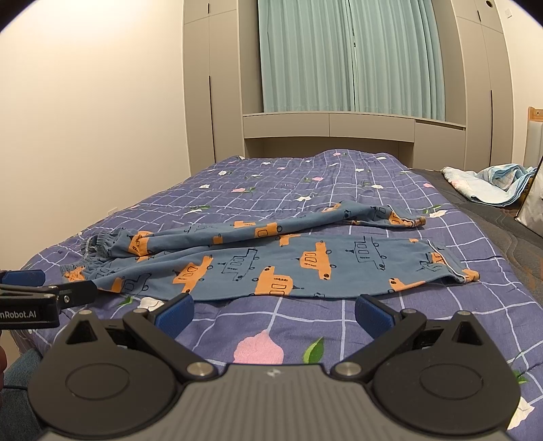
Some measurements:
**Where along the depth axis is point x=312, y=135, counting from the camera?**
About 185.0 cm.

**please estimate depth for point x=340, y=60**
About 189.7 cm.

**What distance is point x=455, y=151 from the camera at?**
About 155.9 cm.

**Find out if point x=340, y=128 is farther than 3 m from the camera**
No.

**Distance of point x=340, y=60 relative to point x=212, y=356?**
About 253.2 cm.

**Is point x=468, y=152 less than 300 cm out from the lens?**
Yes.

